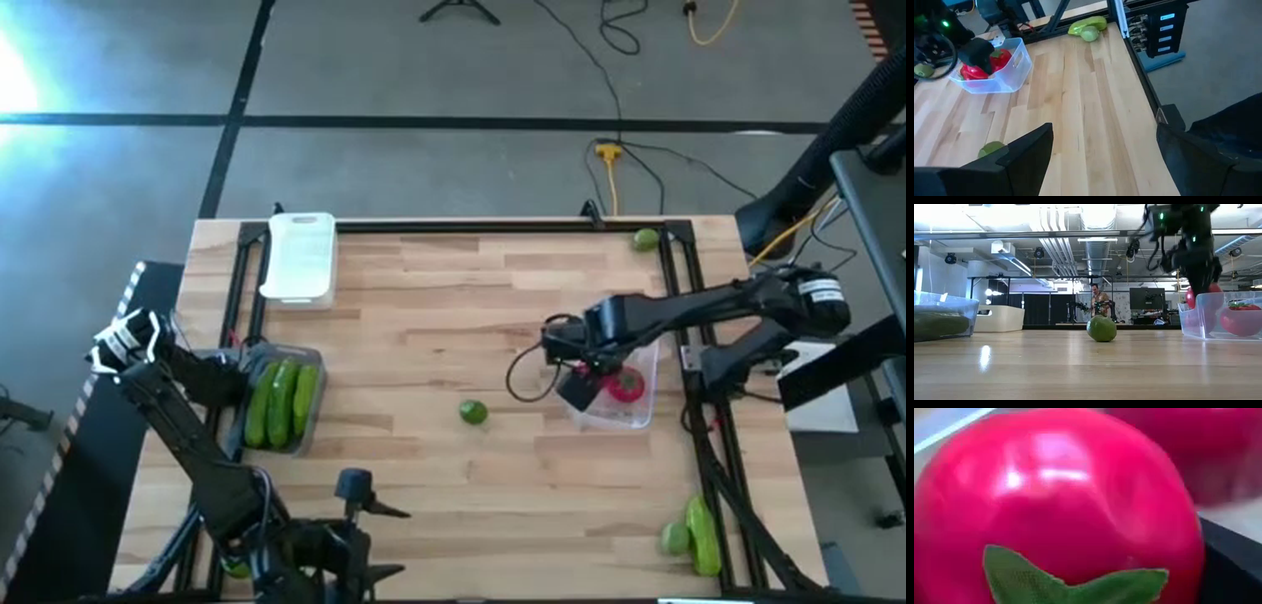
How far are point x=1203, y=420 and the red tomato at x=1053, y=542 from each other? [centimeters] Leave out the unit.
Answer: 6.6
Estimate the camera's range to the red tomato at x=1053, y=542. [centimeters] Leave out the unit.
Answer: 7.0
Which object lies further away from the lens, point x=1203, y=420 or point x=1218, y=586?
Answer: point x=1203, y=420
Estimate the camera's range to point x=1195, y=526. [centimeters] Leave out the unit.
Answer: 8.4
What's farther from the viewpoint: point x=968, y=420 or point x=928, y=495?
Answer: point x=968, y=420
